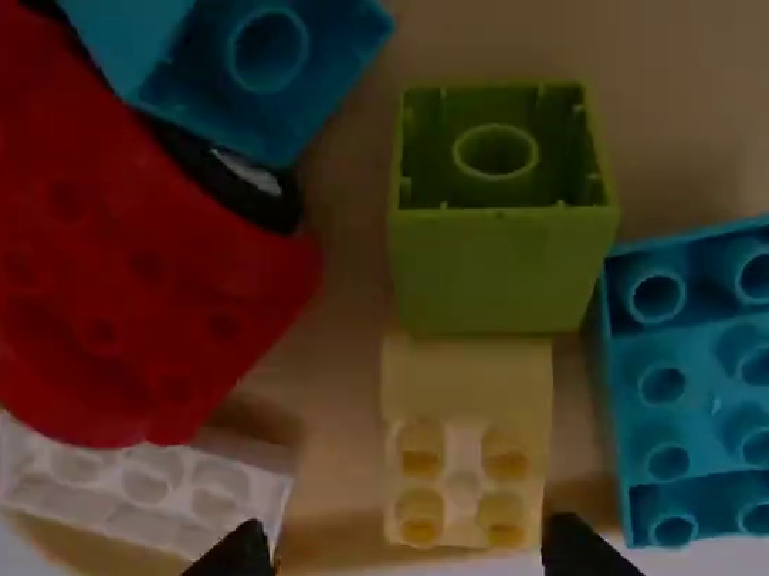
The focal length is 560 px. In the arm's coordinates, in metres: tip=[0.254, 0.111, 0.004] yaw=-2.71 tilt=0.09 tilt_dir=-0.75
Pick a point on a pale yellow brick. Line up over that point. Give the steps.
Pale yellow brick: at (467, 483)
Spot straight below the gripper: (412, 487)
Error right in the picture ~ 0.011 m
Error up in the picture ~ 0.002 m
Picture right, in the arm's axes = (cos(yaw), sin(yaw)) = (cos(-2.71), sin(-2.71)) = (-0.908, -0.418)
Picture up, in the arm's axes = (-sin(yaw), cos(yaw)) = (0.418, -0.908)
Move = error right * picture right + error up * picture up = 0.011 * (-0.908, -0.418) + 0.002 * (0.418, -0.908) = (-0.009, -0.006) m
Target = tip + move = (0.254, 0.111) + (-0.009, -0.006) = (0.245, 0.105) m
Distance to move = sqrt((-0.009)**2 + (-0.006)**2) = 0.011 m
Lined up before moving (within 0.02 m)? 0.011 < 0.02, so yes
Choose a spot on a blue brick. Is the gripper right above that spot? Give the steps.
Blue brick: at (708, 378)
Spot straight below the gripper: (412, 487)
Error right in the picture ~ 0.052 m
Error up in the picture ~ 0.027 m
Picture right, in the arm's axes = (cos(yaw), sin(yaw)) = (cos(-2.71), sin(-2.71)) = (-0.908, -0.418)
Picture up, in the arm's axes = (-sin(yaw), cos(yaw)) = (0.418, -0.908)
Move = error right * picture right + error up * picture up = 0.052 * (-0.908, -0.418) + 0.027 * (0.418, -0.908) = (-0.036, -0.046) m
Target = tip + move = (0.254, 0.111) + (-0.036, -0.046) = (0.218, 0.065) m
Distance to move = sqrt((-0.036)**2 + (-0.046)**2) = 0.058 m
Lined up (within 0.02 m)? 0.058 >= 0.02, so no
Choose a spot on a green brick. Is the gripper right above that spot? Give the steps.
Green brick: at (502, 270)
Spot straight below the gripper: (412, 487)
Error right in the picture ~ 0.015 m
Error up in the picture ~ 0.046 m
Picture right, in the arm's axes = (cos(yaw), sin(yaw)) = (cos(-2.71), sin(-2.71)) = (-0.908, -0.418)
Picture up, in the arm's axes = (-sin(yaw), cos(yaw)) = (0.418, -0.908)
Move = error right * picture right + error up * picture up = 0.015 * (-0.908, -0.418) + 0.046 * (0.418, -0.908) = (0.006, -0.048) m
Target = tip + move = (0.254, 0.111) + (0.006, -0.048) = (0.260, 0.063) m
Distance to move = sqrt(0.006**2 + (-0.048)**2) = 0.048 m
Lined up (within 0.02 m)? 0.048 >= 0.02, so no
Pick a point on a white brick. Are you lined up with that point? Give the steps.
White brick: at (141, 490)
Spot straight below the gripper: (412, 487)
Error right in the picture ~ -0.060 m
Error up in the picture ~ -0.006 m
Picture right, in the arm's axes = (cos(yaw), sin(yaw)) = (cos(-2.71), sin(-2.71)) = (-0.908, -0.418)
Picture up, in the arm's axes = (-sin(yaw), cos(yaw)) = (0.418, -0.908)
Move = error right * picture right + error up * picture up = -0.060 * (-0.908, -0.418) + (-0.006) * (0.418, -0.908) = (0.052, 0.031) m
Target = tip + move = (0.254, 0.111) + (0.052, 0.031) = (0.306, 0.142) m
Distance to move = sqrt(0.052**2 + 0.031**2) = 0.061 m
Lined up (within 0.02 m)? 0.061 >= 0.02, so no
